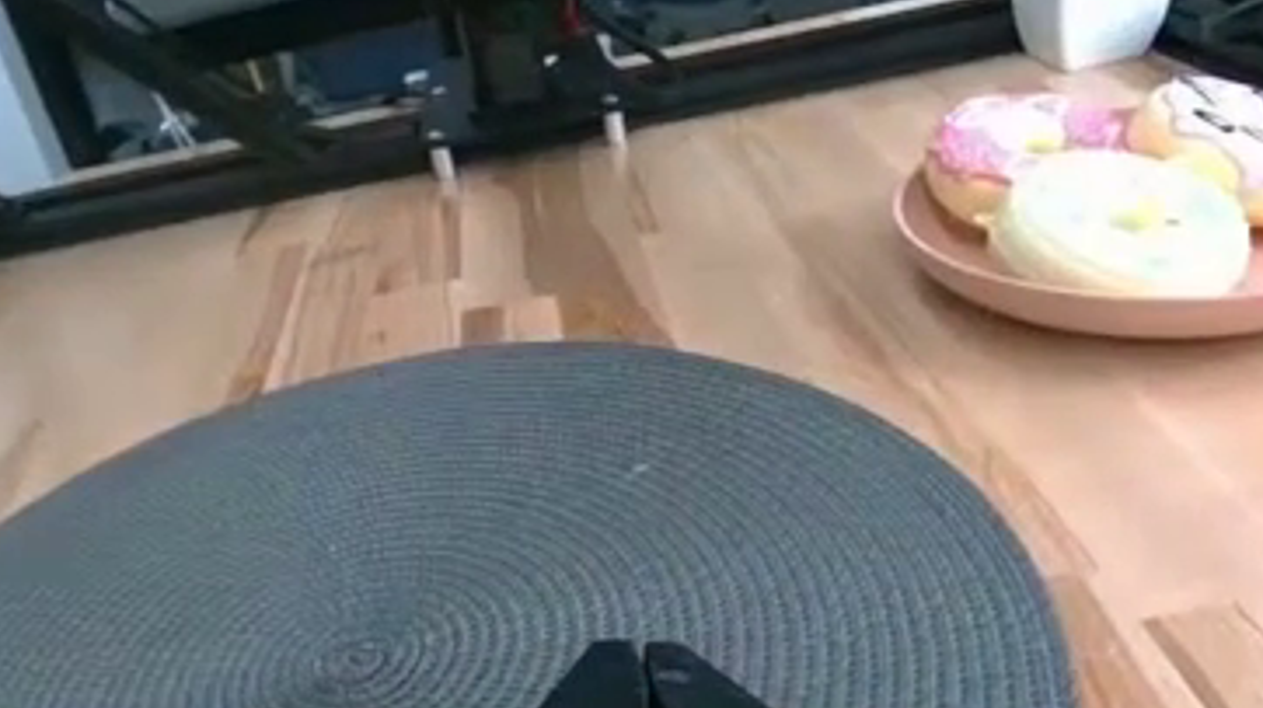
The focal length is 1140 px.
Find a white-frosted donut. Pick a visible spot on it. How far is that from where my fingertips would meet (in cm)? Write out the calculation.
Where the fingertips would meet: at (650, 685), depth: about 10.9 cm
White-frosted donut: at (1118, 224), depth: about 39.0 cm
Ahead = object depth - fingertip depth = 39.0 - 10.9 = 28.1 cm
Right of the fingertips: about 18.9 cm
Down from the fingertips: about -11.1 cm
Total distance = sqrt(ahead^2 + right^2 + down^2) = sqrt(28.1^2 + 18.9^2 + (-11.1)^2) = 35.6 cm
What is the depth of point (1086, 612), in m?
0.29
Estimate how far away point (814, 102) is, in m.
0.69
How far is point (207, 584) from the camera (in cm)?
37.7
